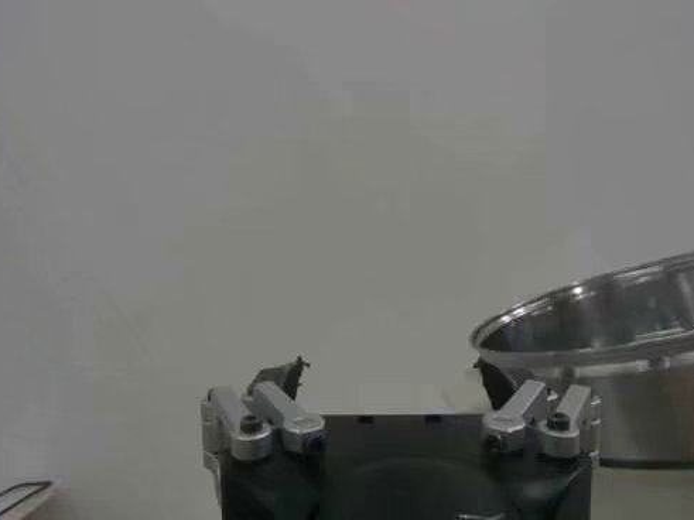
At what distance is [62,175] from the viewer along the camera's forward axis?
0.547 metres

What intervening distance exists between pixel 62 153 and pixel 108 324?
0.672 feet

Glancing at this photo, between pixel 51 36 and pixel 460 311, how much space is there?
582mm

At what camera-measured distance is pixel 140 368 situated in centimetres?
57.8

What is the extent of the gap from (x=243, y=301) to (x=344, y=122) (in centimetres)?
25.6

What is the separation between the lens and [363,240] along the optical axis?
599 millimetres

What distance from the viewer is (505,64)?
1.955ft

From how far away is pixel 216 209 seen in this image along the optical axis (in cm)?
57.5

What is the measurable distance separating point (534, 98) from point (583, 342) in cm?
33.0

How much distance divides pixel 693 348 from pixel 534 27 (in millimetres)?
501

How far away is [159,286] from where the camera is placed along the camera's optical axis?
0.573 meters

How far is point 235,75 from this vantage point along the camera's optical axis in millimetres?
561

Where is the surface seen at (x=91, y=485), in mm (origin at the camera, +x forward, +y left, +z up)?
(581, 315, -278)

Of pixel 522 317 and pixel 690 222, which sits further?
pixel 690 222

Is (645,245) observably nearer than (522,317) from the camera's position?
No

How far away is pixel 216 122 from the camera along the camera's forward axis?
56.4 centimetres

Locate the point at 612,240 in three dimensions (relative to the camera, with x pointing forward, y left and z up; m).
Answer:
(0.634, -0.373, 0.027)

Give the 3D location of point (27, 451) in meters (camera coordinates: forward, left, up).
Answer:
(0.572, 0.385, -0.231)

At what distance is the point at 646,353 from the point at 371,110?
17.08 inches

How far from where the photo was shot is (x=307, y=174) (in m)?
0.586
